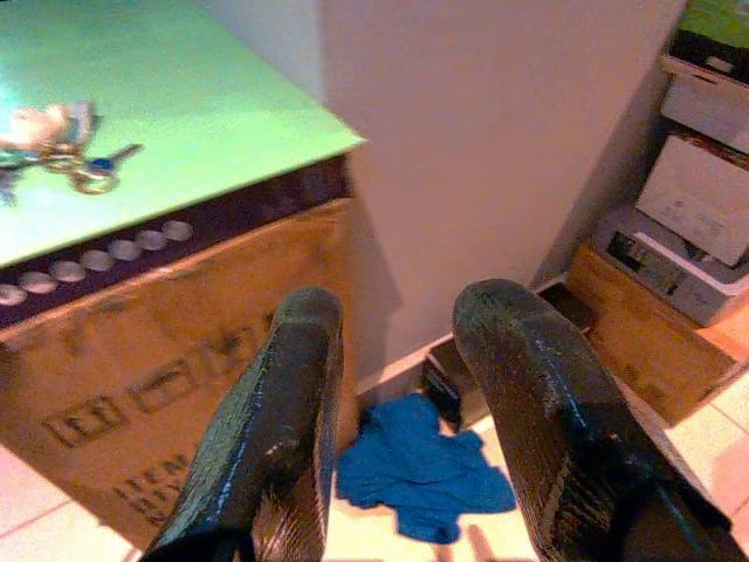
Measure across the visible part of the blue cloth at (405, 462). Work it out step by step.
Real span ≈ 21.4 cm
Endpoints: (360, 432), (481, 512)
Apparent span = √((481 − 360)² + (512 − 432)²) = 145 px
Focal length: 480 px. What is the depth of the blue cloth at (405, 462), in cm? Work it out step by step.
Depth = focal length × real span / apparent span = 480 × 21.4 / 145 = 70.8 cm
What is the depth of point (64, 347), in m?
0.329
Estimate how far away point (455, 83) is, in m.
0.470
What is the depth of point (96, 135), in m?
0.371
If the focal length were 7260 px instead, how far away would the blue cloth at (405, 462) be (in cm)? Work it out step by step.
Depth = focal length × real span / apparent span = 7260 × 21.4 / 145 = 1071.5 cm
